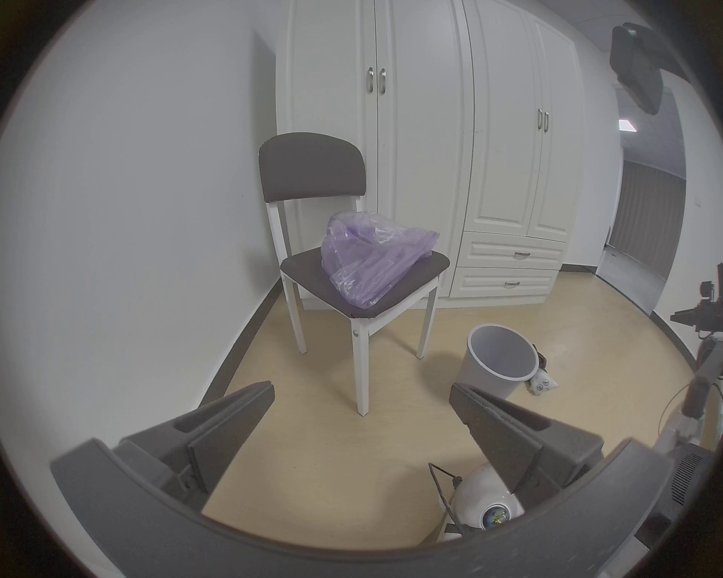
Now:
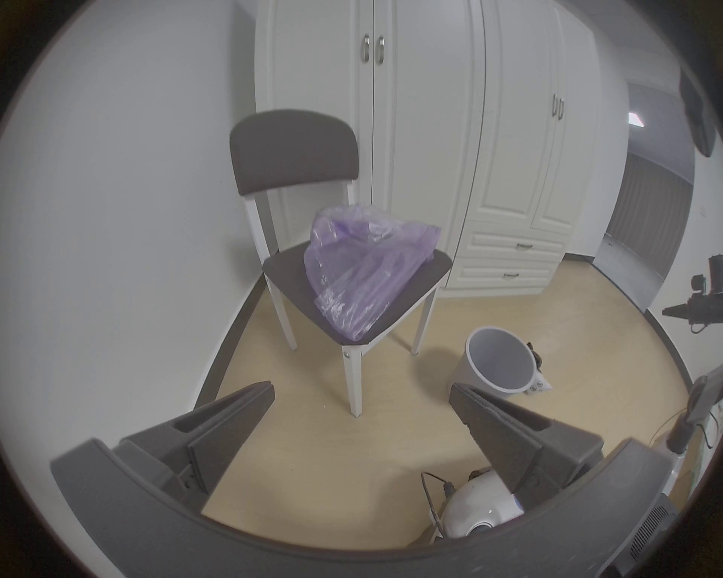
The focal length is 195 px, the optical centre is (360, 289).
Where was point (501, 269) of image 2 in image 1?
[502, 277]
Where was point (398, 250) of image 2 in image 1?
[400, 247]
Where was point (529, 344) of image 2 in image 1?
[532, 344]
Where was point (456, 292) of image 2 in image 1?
[459, 301]
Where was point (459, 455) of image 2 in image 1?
[465, 453]
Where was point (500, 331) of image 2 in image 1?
[501, 328]
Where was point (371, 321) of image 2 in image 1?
[377, 296]
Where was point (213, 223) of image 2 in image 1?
[233, 232]
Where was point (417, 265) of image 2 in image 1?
[417, 257]
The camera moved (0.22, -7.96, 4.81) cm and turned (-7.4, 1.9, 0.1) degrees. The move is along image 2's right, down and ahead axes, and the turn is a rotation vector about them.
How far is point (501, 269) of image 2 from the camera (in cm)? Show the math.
Match in image 1: (502, 277)
Lens distortion: too large to triangulate
Depth ≈ 89.6 cm
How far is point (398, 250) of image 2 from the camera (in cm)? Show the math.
Match in image 1: (400, 247)
Lens distortion: small
With the camera's turn undone = (400, 247) rotated by (7.4, -1.9, -0.1) degrees = (395, 220)
Shift in y = 220 − 250 = -30 px
Pixels from centre = 220 − 289 = -69 px
Depth = (focal length × move down − pixels from centre × move ahead) / shift = (195 × (-7.96) − (-69) × 4.81) / (-30) = (-1552.2 − (-331.89)) / (-30) = -1220.31 / (-30) = 40.7 cm
